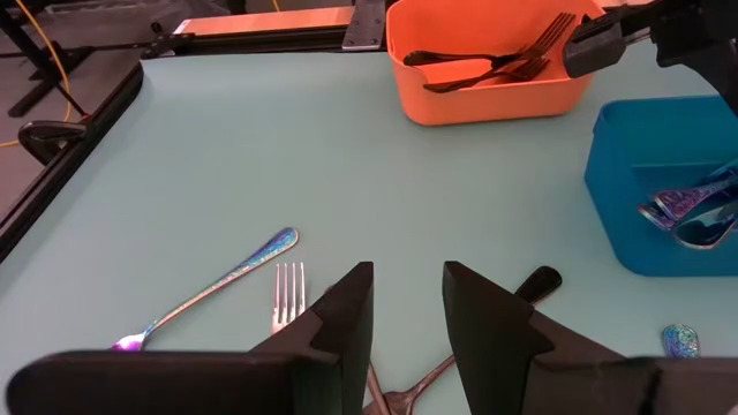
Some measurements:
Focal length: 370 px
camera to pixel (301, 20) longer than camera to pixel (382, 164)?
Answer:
yes
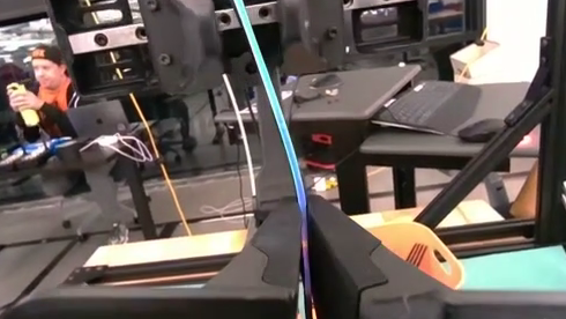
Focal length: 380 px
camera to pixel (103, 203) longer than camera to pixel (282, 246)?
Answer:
yes
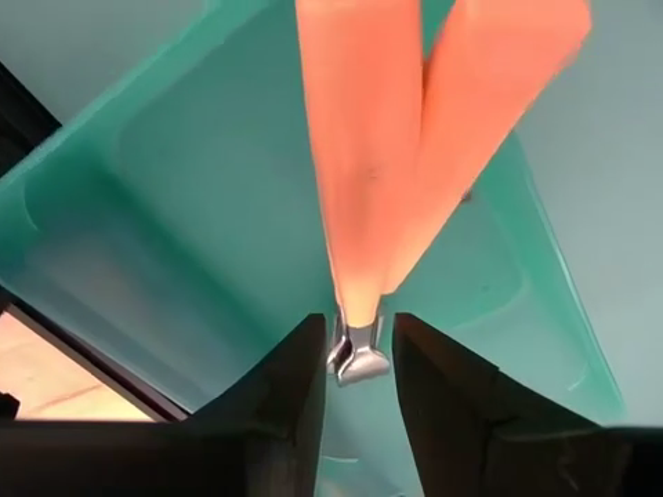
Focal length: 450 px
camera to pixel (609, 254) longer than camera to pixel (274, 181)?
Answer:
yes
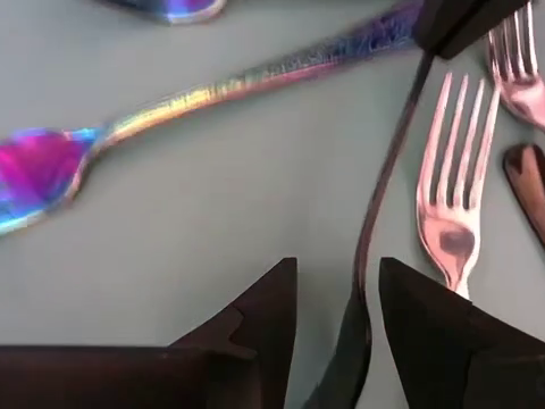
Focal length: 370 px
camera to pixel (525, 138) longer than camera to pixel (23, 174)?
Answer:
yes
